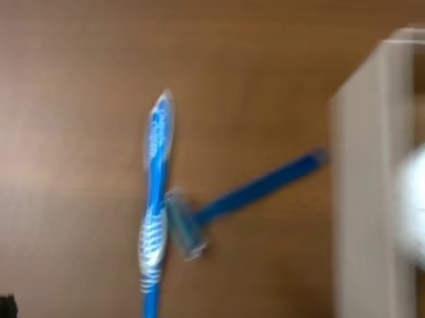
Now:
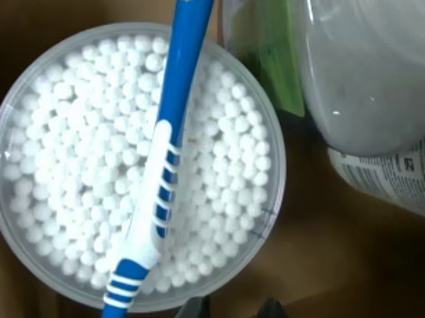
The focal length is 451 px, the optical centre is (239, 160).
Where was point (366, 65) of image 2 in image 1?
out of view
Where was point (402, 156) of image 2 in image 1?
out of view
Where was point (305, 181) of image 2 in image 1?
out of view
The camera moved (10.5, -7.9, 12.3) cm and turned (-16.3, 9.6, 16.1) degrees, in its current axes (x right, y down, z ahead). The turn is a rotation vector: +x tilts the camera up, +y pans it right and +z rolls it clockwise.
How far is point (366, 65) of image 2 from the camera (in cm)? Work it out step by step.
In image 1: out of view, so can't triangulate
Depth by eye ≈ 10.5 cm
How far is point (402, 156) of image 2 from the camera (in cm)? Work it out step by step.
In image 1: out of view, so can't triangulate
Depth by eye ≈ 14.3 cm
